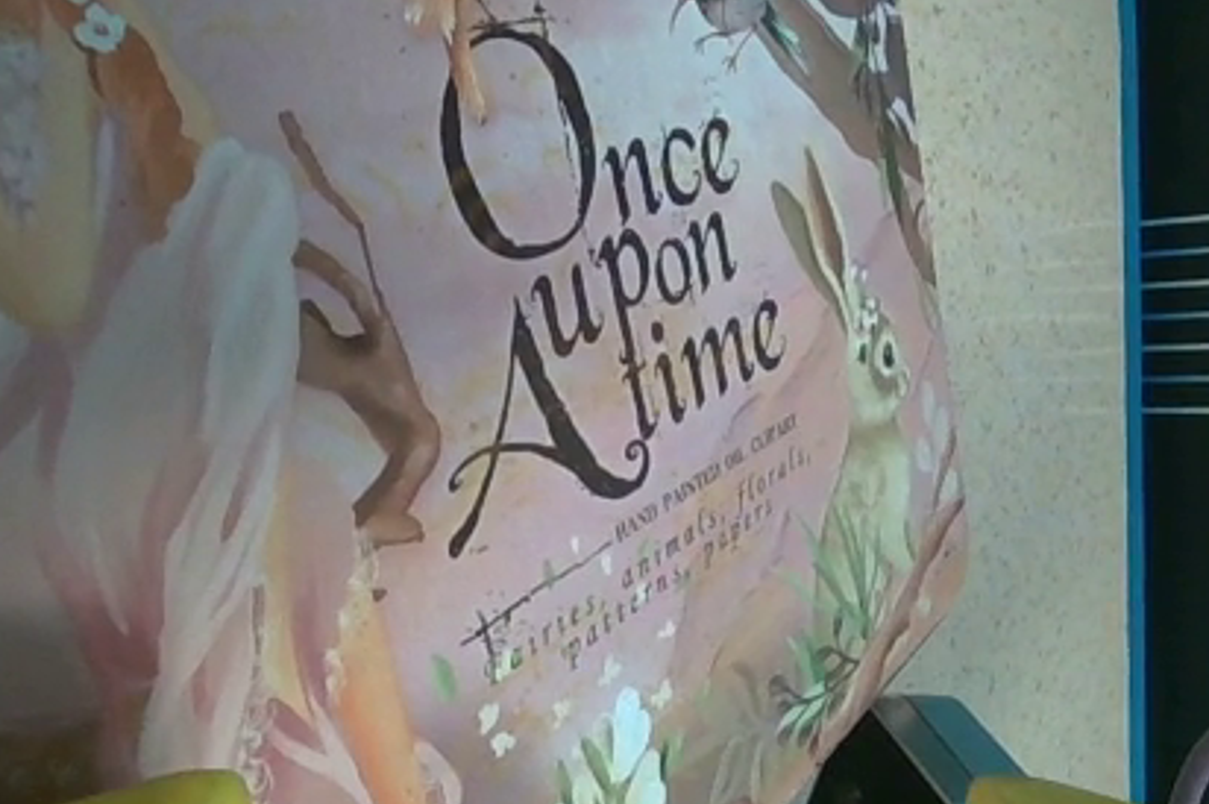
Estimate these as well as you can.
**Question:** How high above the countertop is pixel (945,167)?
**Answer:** 0.000m

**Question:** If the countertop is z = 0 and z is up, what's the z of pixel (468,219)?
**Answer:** 0.083m

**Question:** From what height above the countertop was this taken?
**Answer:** 0.173m

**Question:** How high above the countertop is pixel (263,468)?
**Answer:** 0.082m

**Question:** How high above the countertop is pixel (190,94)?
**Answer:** 0.081m

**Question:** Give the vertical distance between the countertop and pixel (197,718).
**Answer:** 0.083m

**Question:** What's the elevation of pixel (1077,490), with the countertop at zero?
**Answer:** 0.000m

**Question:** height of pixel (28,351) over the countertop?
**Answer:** 0.082m

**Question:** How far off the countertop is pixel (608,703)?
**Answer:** 0.082m

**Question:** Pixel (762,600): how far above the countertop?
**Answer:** 0.083m

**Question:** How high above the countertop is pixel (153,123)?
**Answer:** 0.081m

